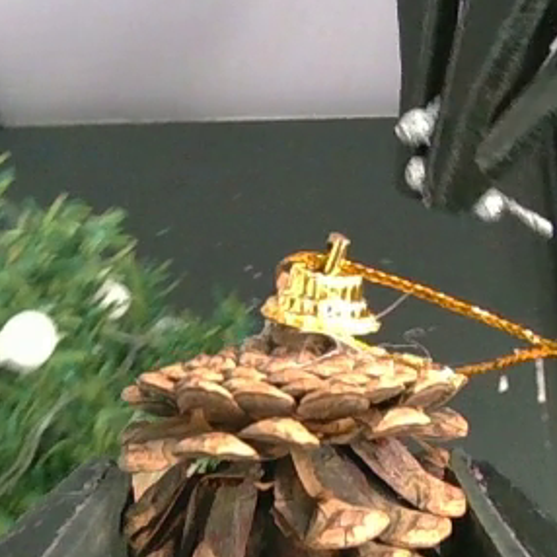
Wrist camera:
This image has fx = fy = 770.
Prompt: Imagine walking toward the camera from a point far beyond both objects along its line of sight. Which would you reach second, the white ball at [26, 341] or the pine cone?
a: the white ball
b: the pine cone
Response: b

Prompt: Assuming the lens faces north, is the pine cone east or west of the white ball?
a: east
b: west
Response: a

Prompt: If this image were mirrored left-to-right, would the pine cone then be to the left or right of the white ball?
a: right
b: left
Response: b

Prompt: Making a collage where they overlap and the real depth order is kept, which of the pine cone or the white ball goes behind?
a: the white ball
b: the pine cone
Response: a

